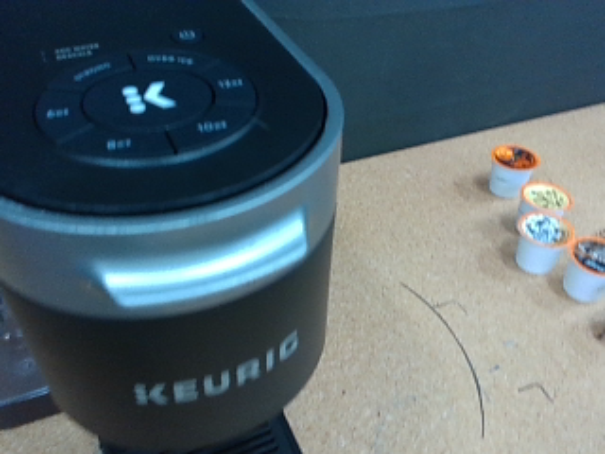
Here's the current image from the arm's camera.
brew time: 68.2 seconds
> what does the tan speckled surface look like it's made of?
cork or particle board
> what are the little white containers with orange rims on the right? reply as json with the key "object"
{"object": "coffee pods"}
> Guess how far the machine at 161,209 is from the lens. Measure in m.
Roughly 0.144 m
> How much is the distance from the spot at 358,426 to the machine at 161,209 in m?
Roughly 0.336 m
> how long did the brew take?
the brew took 68.2 seconds.
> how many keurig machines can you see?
there is one keurig machine.
> Could you tell me how far apart the spot at 235,371 and the spot at 534,61 really are in m?
Roughly 0.623 m
> I need to know which is nearer the camera, the spot at 358,426 or the spot at 575,17.
The spot at 358,426
